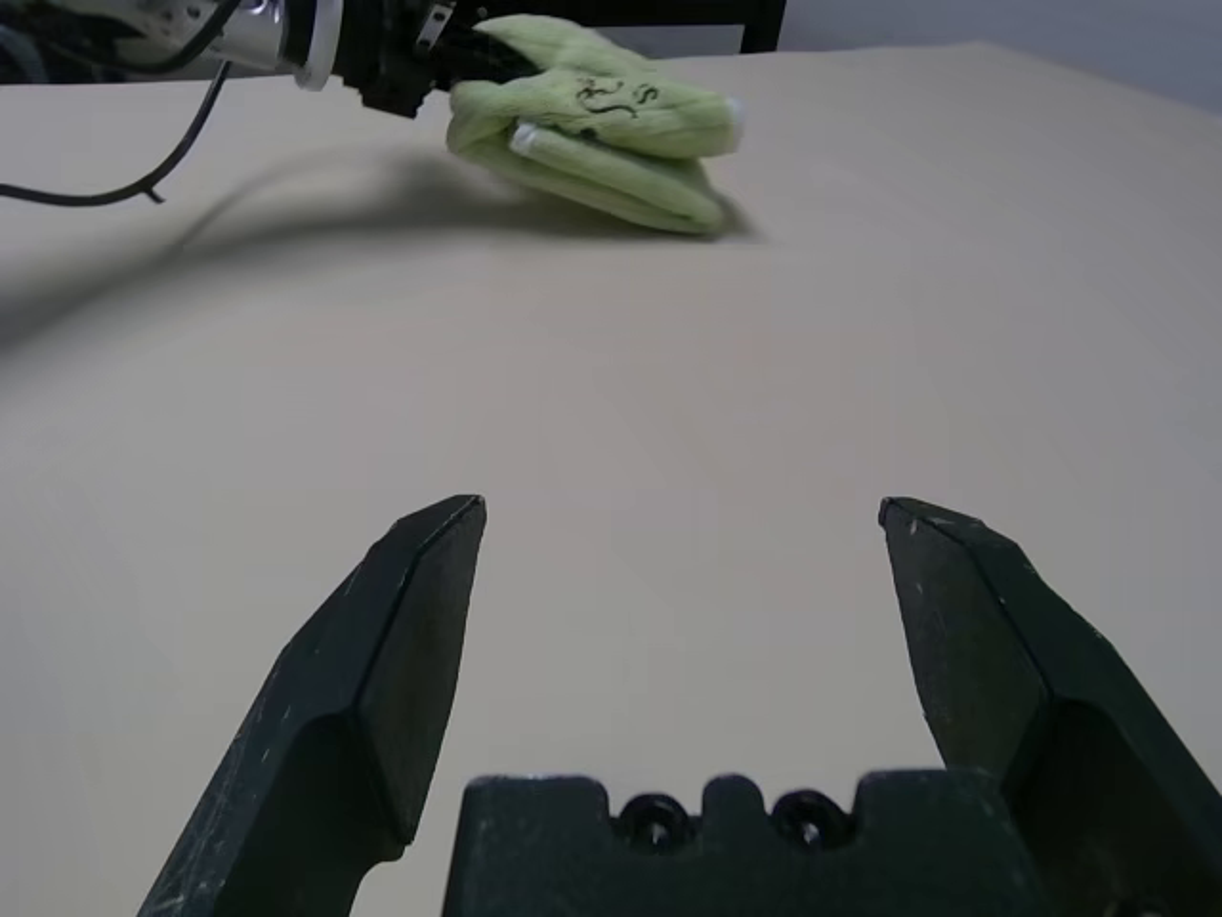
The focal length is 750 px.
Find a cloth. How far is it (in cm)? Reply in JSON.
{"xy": [600, 132], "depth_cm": 39.9}
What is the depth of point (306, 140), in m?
0.522
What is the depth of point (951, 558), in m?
0.100
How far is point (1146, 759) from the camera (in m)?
0.068
